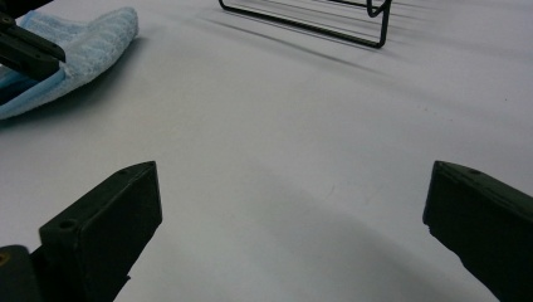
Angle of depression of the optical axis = 51°
